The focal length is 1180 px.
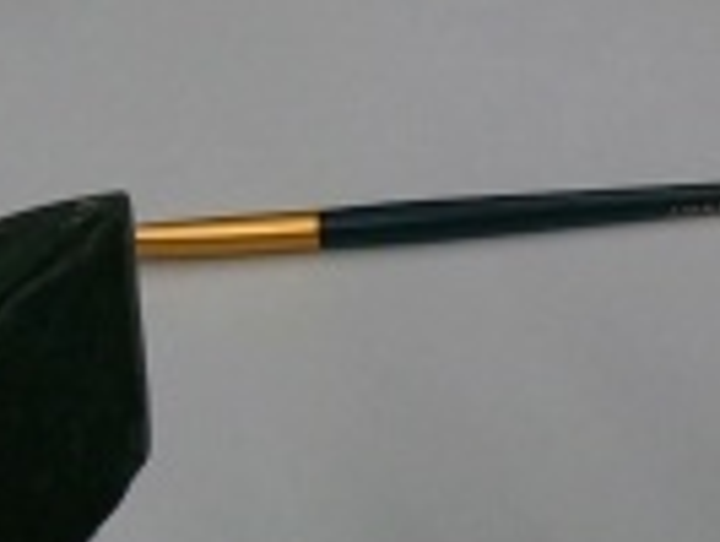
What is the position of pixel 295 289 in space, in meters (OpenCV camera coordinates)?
(-0.011, 0.003, 0.234)

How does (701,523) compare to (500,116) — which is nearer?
(701,523)

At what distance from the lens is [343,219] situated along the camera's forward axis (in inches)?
9.35

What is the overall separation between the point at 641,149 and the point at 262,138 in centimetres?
8.2

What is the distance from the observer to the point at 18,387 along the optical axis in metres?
0.078

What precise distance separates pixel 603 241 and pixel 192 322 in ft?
0.264

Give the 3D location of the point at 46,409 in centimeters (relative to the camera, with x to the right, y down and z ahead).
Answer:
(-1.9, 0.8, 8.0)

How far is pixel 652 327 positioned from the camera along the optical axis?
0.713 ft

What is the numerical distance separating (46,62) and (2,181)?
0.038m

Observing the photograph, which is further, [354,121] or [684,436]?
[354,121]

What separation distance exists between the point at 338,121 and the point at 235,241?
0.133ft

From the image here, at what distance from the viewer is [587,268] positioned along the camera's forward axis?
22.8cm

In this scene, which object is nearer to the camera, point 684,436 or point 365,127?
point 684,436

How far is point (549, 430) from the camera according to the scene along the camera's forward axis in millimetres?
207

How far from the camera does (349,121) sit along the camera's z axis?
0.262 m

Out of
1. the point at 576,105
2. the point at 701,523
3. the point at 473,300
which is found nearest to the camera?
the point at 701,523

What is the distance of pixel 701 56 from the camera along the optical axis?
10.35 inches

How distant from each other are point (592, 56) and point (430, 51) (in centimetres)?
3.8

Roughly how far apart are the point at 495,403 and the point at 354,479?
2.7 centimetres

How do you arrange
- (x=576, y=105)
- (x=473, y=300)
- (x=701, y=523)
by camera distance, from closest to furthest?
(x=701, y=523) < (x=473, y=300) < (x=576, y=105)

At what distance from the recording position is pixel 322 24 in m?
0.285

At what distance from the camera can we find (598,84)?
10.26 inches

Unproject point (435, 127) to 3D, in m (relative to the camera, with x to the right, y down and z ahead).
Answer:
(0.017, -0.031, 0.258)
